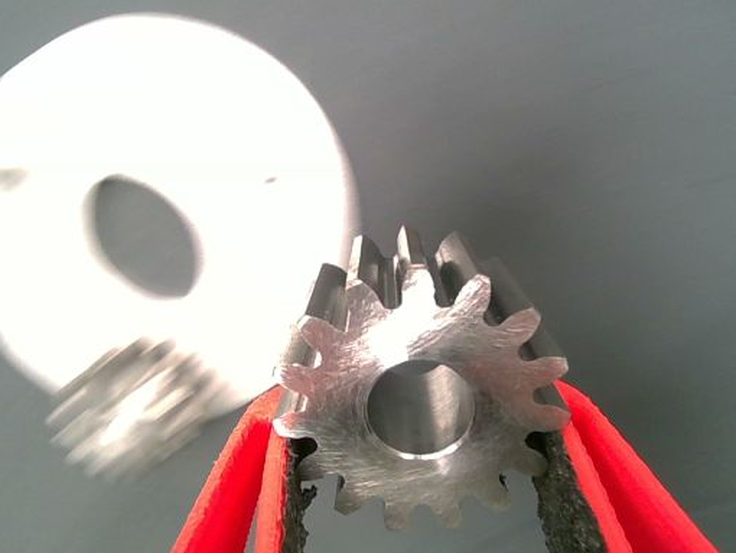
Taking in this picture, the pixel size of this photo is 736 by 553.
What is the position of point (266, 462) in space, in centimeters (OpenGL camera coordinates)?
(-1.3, -2.4, -7.3)

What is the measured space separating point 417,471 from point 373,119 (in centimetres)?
12.3

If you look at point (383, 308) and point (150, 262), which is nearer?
point (383, 308)

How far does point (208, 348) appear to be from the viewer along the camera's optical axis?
0.20 m

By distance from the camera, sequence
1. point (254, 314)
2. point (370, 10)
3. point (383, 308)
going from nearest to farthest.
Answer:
point (383, 308) < point (370, 10) < point (254, 314)

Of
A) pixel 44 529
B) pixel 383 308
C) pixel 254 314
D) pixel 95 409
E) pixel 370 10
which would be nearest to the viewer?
pixel 383 308

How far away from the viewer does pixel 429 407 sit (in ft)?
0.27

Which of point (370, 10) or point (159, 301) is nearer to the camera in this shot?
point (370, 10)

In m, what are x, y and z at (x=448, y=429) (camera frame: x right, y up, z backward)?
(0.011, -0.021, -0.079)

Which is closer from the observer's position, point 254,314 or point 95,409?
point 254,314

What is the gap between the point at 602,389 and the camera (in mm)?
194

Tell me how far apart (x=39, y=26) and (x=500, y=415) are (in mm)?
189

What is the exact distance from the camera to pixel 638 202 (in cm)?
17.4

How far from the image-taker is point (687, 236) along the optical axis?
0.18m

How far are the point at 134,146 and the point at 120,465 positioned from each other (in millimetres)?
130

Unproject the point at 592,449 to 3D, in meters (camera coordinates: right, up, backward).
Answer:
(0.030, -0.023, -0.076)

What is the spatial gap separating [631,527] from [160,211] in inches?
6.60

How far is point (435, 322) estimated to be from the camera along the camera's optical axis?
7.2cm

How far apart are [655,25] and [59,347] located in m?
0.23

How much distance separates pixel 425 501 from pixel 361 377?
0.02m

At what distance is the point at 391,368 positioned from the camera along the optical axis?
0.09m

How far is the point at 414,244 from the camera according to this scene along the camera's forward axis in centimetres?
8.5

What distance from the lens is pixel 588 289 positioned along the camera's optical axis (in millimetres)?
185
